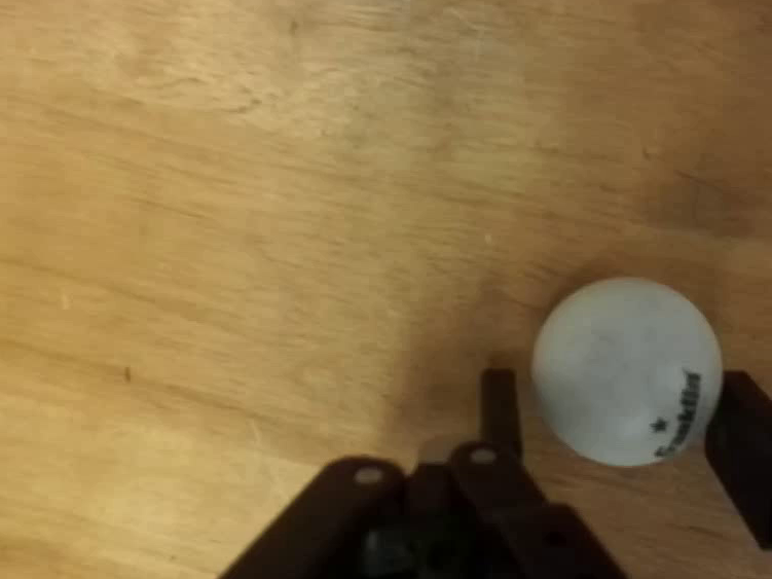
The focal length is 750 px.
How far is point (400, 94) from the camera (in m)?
0.175
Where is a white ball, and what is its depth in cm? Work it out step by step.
Location: (628, 357)
Edge pixels: (532, 371), (722, 371)
Span in the image = 722 − 532 = 190 px
True span ≈ 3.9 cm
Distance = focal length × true span / span in the image = 750 × 3.9 / 190 = 15.4 cm
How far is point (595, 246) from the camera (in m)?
0.179
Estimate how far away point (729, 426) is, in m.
0.159
